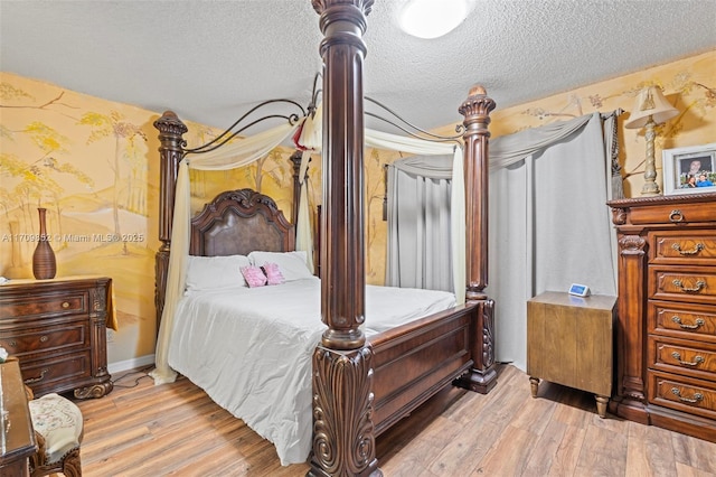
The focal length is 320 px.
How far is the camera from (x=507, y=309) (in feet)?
10.0

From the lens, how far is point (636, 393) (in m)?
2.05

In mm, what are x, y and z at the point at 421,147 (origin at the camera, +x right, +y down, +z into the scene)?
(456, -657, 2340)

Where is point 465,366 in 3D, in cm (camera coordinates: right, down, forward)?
(81, 96, 243)

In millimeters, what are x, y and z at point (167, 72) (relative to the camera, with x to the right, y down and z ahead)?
(-1409, -1228, 2398)

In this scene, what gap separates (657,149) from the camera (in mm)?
2385

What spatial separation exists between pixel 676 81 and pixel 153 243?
4.52 meters

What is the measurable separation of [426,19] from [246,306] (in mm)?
2069

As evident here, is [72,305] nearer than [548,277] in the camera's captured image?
Yes

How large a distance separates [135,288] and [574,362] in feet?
12.0

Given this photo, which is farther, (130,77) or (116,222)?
(116,222)

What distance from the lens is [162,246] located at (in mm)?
2898

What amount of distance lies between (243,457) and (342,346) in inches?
38.2

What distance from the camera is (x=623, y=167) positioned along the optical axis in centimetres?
253

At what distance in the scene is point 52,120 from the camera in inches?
103

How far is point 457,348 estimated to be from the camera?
7.75ft

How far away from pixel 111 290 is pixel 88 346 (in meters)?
0.42

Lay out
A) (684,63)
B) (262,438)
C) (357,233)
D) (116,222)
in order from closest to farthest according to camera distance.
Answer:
(357,233)
(262,438)
(684,63)
(116,222)

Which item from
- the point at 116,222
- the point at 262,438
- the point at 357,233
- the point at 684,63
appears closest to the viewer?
the point at 357,233

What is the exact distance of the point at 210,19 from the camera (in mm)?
1843

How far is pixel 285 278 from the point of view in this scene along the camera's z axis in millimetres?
3502

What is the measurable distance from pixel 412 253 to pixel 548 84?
2043 mm
